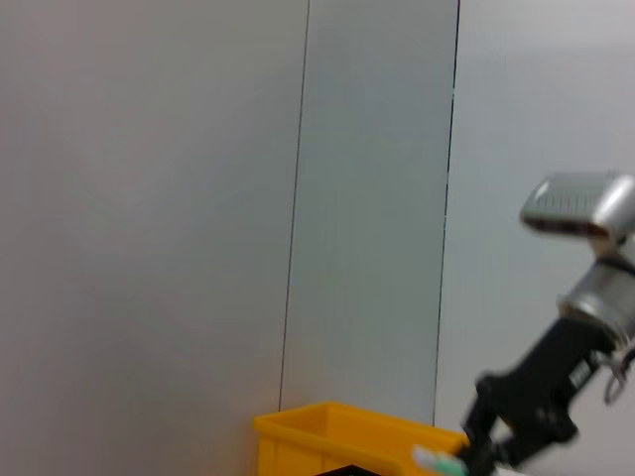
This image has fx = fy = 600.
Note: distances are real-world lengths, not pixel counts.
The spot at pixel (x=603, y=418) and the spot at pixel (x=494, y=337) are 188 mm apart.
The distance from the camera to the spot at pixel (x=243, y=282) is 643 mm.
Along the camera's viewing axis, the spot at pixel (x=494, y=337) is 974 mm out.
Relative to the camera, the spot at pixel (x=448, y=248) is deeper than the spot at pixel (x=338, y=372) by 233 mm.
